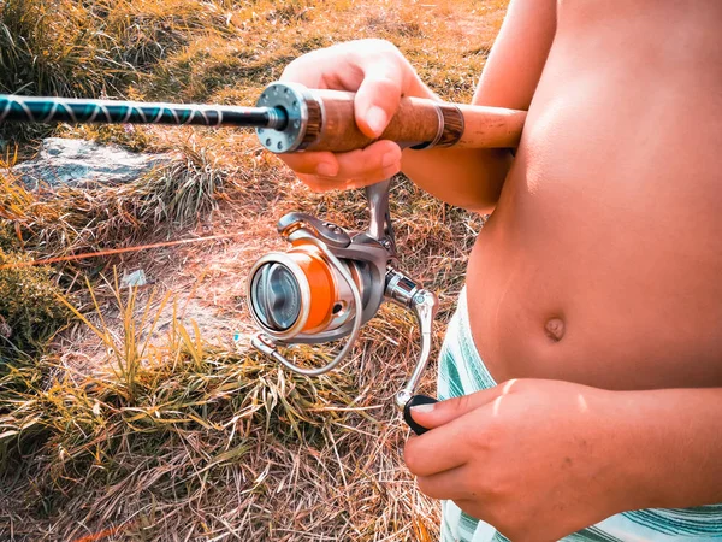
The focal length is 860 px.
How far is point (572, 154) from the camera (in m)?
0.479
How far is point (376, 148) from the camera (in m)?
0.447
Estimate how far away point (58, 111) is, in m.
0.341
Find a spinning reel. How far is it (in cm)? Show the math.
Pixel: (337, 289)
Edge pixels: (258, 260), (431, 325)
Span in pixels = sqrt((431 - 258)^2 + (325 - 260)^2) = 185 px
Real span: about 10.6 cm
Distance = focal length * real span / span in pixels = 860 * 10.6 / 185 = 49.3 cm
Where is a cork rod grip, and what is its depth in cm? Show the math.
Pixel: (416, 124)
Edge pixels: (308, 127), (522, 127)
Span in pixels = 522 - 308 = 214 px
Real span: about 11.6 cm
Distance = focal length * real span / span in pixels = 860 * 11.6 / 214 = 46.6 cm
